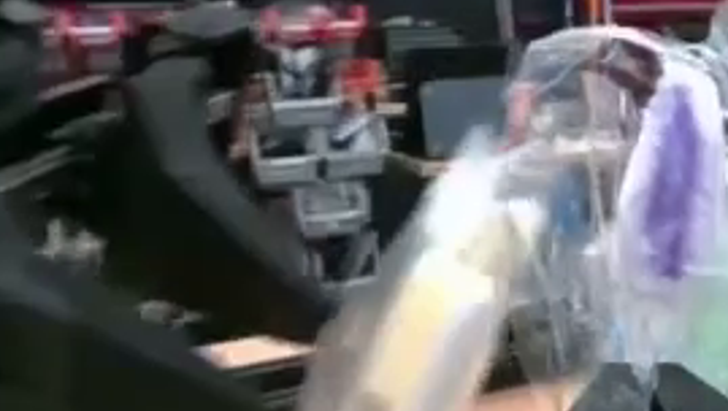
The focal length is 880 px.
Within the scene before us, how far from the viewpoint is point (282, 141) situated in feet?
6.810

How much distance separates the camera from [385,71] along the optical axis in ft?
6.996

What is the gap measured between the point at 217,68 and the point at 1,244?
4.16 inches

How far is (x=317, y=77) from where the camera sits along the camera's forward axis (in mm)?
2077

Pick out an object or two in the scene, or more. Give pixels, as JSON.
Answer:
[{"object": "purple-bristled brush", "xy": [667, 174]}]

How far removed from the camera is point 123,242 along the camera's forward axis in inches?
9.24

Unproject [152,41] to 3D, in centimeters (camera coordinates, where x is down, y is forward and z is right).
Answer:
(-4.3, 24.9, -5.3)

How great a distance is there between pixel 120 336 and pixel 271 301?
4.4cm

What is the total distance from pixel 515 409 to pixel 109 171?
0.303 meters

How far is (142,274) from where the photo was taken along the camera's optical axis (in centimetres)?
23.5

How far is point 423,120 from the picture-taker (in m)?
2.108

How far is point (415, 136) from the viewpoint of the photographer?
2148mm

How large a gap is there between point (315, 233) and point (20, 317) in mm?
1954

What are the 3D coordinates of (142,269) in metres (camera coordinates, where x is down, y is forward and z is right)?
(0.016, 0.234, -0.053)

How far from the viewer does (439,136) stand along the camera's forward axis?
211.2 cm
